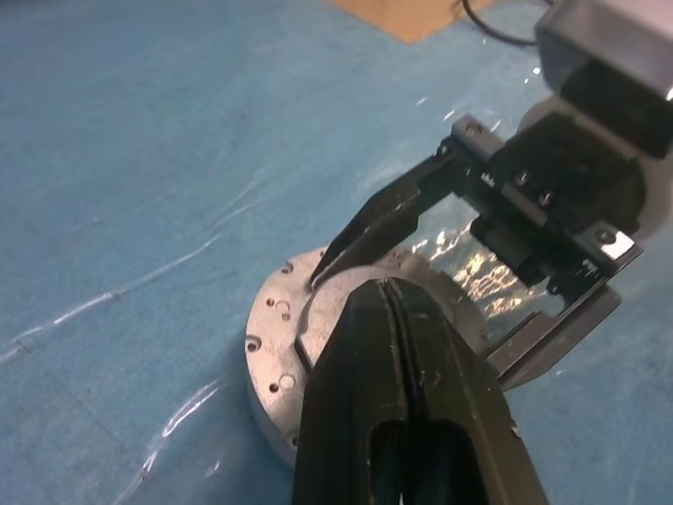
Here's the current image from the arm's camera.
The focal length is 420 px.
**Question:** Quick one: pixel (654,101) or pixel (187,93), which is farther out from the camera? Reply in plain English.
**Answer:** Pixel (187,93), I'd say.

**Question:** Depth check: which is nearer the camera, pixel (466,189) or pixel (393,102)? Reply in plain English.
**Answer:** Pixel (466,189), I think.

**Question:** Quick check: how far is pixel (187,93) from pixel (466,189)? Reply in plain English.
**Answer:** It comes to 21.1cm.

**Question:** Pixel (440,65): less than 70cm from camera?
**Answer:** Yes.

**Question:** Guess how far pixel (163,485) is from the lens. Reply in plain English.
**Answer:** The camera is 14.0cm from pixel (163,485).

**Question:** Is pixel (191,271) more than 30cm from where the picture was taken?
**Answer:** No.

